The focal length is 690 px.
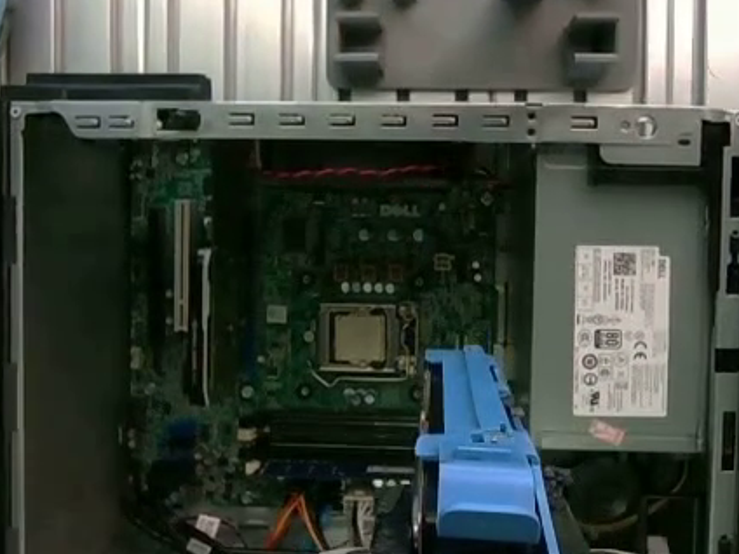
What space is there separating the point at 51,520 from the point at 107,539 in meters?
0.09

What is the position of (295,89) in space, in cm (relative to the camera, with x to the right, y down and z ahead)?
(-5.0, -12.7, 46.8)

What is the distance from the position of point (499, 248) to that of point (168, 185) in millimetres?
223

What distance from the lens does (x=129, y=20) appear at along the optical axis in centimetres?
47.8

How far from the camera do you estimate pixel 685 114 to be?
11.02 inches

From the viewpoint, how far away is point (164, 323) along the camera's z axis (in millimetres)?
472

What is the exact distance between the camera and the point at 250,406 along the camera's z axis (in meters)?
0.47

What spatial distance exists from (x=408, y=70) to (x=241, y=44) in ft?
0.38

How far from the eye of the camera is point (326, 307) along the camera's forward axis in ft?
1.50

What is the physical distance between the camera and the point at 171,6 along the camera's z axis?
0.47 meters

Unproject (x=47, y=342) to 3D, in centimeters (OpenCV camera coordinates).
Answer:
(-15.9, 3.2, 35.7)

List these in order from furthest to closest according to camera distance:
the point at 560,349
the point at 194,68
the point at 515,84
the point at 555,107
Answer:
the point at 194,68, the point at 515,84, the point at 560,349, the point at 555,107

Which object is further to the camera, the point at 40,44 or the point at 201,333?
the point at 40,44

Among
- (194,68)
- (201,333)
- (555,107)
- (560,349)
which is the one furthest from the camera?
(194,68)

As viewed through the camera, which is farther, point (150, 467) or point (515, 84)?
point (150, 467)

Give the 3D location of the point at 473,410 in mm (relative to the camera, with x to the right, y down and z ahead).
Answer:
(28, 35, 184)

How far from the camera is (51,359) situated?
36.3 cm

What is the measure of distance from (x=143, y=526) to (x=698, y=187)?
368mm

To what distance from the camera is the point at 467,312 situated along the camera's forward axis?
45.2 cm

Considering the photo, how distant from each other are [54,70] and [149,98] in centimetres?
20.9

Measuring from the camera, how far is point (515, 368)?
0.45 meters

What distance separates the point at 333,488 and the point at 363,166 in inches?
9.41
